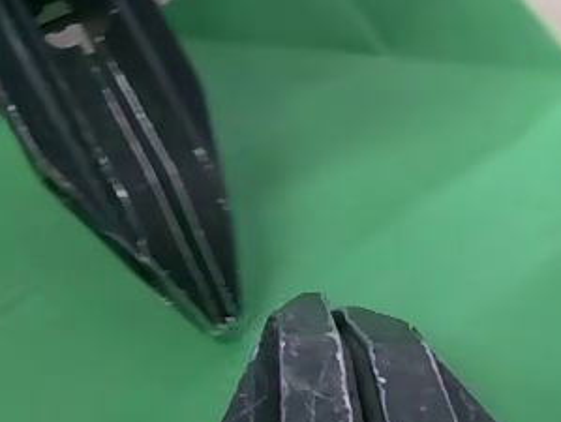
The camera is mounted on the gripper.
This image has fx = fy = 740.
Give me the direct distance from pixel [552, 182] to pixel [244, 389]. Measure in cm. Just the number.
7.2

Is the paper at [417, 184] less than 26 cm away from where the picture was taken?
yes

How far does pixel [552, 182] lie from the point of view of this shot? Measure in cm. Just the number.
12.5

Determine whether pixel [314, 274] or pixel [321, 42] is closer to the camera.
pixel [314, 274]

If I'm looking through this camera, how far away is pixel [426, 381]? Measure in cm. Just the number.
7.3

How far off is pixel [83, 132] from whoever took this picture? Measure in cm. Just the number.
11.6

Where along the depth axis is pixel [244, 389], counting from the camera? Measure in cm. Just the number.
7.9

